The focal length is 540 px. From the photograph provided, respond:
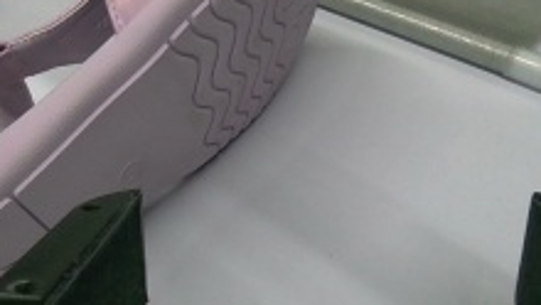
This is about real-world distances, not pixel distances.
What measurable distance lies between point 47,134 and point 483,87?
14.7 cm

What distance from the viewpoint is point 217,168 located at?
180mm

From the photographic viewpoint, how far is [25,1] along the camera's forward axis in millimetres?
265

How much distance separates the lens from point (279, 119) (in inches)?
7.58

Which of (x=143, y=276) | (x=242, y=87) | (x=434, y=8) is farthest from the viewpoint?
(x=434, y=8)

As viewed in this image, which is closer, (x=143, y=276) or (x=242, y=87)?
(x=143, y=276)

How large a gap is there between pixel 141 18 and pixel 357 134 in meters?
0.09

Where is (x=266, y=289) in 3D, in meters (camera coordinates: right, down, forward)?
(-0.001, 0.038, 0.149)

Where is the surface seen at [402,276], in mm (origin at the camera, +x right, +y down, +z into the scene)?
(37, 35, 147)

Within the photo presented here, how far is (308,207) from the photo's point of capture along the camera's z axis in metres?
0.17

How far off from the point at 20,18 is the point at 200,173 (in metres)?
0.14

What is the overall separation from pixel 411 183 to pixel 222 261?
6.4cm

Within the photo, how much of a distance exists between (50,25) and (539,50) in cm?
17.1

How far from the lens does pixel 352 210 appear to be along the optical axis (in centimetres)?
16.3

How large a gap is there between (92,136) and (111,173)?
0.048ft

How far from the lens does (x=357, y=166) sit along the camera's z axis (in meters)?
0.17

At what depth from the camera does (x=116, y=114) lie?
4.94 inches

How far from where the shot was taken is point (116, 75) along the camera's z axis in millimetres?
123

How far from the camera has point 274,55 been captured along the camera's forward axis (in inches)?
6.87

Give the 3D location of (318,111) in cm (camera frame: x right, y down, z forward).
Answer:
(1.7, -1.4, 19.3)

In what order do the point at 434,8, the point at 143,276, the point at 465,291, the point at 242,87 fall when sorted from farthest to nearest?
the point at 434,8, the point at 242,87, the point at 465,291, the point at 143,276

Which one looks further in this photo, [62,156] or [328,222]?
[328,222]

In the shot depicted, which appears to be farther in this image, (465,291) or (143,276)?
(465,291)
